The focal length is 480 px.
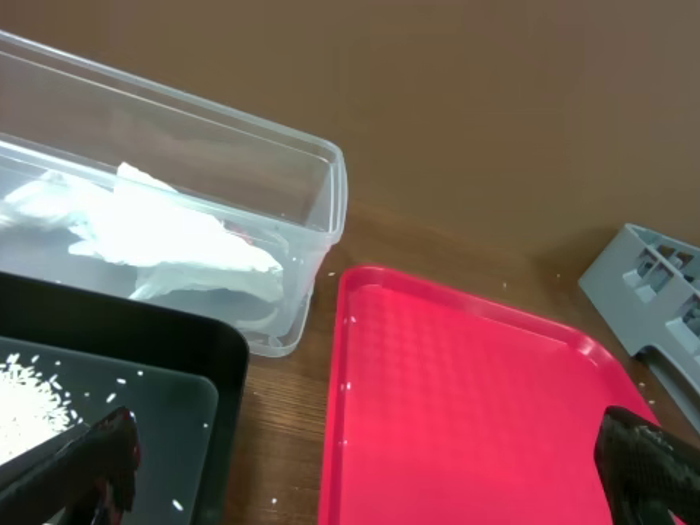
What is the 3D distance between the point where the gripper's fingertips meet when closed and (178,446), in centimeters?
20.1

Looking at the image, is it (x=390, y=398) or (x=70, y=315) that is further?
(x=390, y=398)

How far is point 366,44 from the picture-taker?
52.5cm

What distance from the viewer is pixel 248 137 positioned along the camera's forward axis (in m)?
0.44

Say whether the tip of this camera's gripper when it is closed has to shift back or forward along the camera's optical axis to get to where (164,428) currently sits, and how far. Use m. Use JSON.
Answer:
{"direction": "forward", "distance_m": 0.171}

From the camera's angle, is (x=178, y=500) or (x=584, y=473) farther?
(x=584, y=473)

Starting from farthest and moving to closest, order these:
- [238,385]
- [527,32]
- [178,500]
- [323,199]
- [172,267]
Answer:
[527,32], [323,199], [172,267], [238,385], [178,500]

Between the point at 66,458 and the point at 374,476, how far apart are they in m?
0.24

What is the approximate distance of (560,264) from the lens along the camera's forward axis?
668 millimetres

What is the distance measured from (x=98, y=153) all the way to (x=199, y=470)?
329mm

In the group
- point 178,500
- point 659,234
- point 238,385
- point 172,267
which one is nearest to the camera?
point 178,500

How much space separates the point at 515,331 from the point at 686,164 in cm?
34.9

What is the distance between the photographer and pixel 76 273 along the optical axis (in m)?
0.32

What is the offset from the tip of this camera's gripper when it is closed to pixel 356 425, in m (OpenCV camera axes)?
(0.001, 0.073, 0.216)

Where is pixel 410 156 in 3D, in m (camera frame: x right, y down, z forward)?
(0.077, -0.133, 0.591)

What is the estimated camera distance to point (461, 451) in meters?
0.32

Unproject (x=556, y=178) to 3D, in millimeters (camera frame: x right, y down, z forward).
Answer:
(268, -109, 602)

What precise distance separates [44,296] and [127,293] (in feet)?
0.19

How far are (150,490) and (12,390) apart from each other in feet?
0.31

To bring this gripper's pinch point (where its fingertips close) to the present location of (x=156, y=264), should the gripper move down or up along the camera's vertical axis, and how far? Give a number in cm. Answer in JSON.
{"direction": "up", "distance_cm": 3.3}

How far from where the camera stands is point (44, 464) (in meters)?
0.07

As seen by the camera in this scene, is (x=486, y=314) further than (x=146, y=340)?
Yes

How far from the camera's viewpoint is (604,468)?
91 millimetres

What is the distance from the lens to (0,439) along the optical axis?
229 mm

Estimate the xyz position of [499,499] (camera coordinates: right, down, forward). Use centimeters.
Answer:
(9.6, 15.2, 29.8)

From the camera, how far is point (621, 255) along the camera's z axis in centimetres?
57.6

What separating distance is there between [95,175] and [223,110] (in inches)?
7.25
